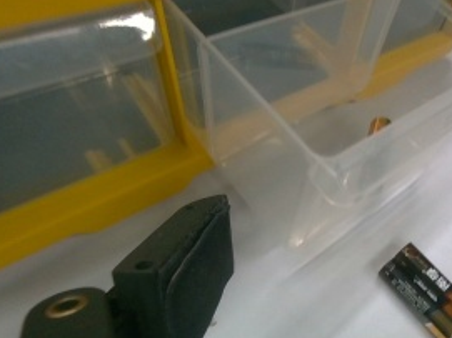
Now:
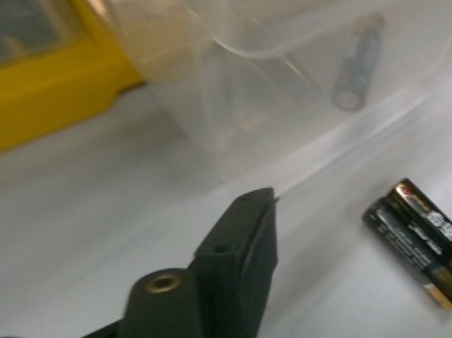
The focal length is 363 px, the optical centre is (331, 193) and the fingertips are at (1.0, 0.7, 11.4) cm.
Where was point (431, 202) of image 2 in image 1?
[429, 261]
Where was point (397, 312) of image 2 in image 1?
out of view
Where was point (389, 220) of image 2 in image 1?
[399, 275]
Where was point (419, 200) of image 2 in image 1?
[420, 260]
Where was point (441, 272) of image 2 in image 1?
[437, 314]
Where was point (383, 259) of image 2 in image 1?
[395, 305]
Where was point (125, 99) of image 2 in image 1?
[196, 177]
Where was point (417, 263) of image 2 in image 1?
[420, 308]
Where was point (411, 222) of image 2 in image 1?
[415, 276]
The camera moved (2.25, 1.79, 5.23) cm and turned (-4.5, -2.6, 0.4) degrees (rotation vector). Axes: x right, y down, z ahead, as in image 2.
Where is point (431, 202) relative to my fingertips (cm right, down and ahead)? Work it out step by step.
Same point in image 1: (429, 261)
Lens distortion: small
Without the rotation = (429, 261) rotated by (4.5, 2.6, -0.4) degrees = (446, 232)
Disparity in y = 232 - 202 = 30 px
Pixels from centre = 232 - 193 = 39 px
Depth = (focal length · move down - pixels from centre · move ahead) / disparity = (363 · 1.79 - 39 · 5.23) / 30 = (649.77 - 203.97) / 30 = 445.8 / 30 = 14.9 cm
Right of the camera = (x - centre x) · depth / focal length = (431 - 331) · 14.9 / 363 = 4.1 cm
Down from the camera = (y - centre y) · depth / focal length = (202 - 193) · 14.9 / 363 = 0.4 cm
Offset = (right, down, depth) - fingertips = (4.1, 0.4, 14.9) - (1.0, 0.7, 11.4) = (3.1, -0.3, 3.5) cm
Between the fingers? no
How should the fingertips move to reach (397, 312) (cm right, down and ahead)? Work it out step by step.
Same point in image 1: out of view, so can't triangulate
Estimated depth ≈ 13.7 cm
Right of the camera = (x - centre x) · depth / focal length = (397 - 331) · 13.7 / 363 = 2.5 cm
Down from the camera = (y - centre y) · depth / focal length = (312 - 193) · 13.7 / 363 = 4.5 cm
Offset = (right, down, depth) - fingertips = (2.5, 4.5, 13.7) - (1.0, 0.7, 11.4) = (1.5, 3.8, 2.3) cm
Between the fingers? no
